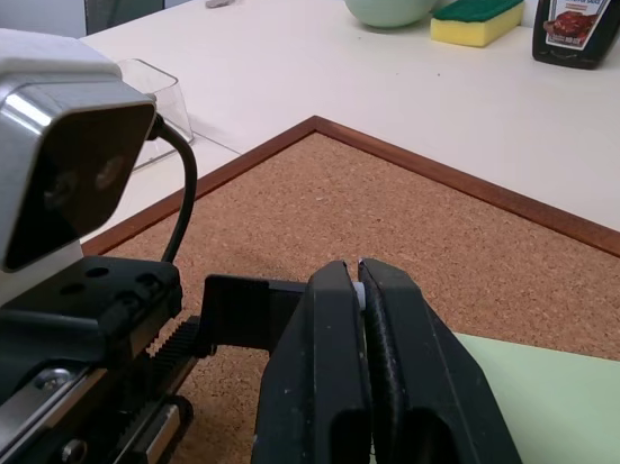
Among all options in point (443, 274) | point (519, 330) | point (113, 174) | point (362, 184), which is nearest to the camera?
point (113, 174)

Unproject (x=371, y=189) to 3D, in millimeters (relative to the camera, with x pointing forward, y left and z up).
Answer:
(297, -42, 29)

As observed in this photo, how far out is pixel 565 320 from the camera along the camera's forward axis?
20.4cm

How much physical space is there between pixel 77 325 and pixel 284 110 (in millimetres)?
355

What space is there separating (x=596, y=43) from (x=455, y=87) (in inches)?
5.36

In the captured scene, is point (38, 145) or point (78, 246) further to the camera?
point (78, 246)

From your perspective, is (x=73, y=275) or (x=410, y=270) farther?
(x=410, y=270)

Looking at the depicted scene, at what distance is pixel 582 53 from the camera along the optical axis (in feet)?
1.39

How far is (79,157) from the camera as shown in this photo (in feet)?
0.31

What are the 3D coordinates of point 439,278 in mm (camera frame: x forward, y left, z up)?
(231, -68, -24)

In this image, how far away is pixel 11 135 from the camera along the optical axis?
0.08 m

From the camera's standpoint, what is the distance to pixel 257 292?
14.4 centimetres

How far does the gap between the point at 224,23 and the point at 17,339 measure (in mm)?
667

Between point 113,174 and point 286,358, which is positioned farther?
point 113,174

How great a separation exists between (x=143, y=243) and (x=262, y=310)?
0.525 feet

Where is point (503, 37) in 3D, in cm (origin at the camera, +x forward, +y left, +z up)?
(51.5, -22.7, 22.8)

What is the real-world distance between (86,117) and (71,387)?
0.187 ft

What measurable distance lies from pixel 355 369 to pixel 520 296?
182mm

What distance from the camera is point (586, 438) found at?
83 millimetres

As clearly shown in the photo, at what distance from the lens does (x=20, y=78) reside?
83 millimetres

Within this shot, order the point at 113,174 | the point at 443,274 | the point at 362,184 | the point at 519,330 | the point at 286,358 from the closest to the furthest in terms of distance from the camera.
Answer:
the point at 286,358, the point at 113,174, the point at 519,330, the point at 443,274, the point at 362,184

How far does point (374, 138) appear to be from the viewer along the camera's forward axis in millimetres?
340

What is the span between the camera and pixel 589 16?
0.41 meters
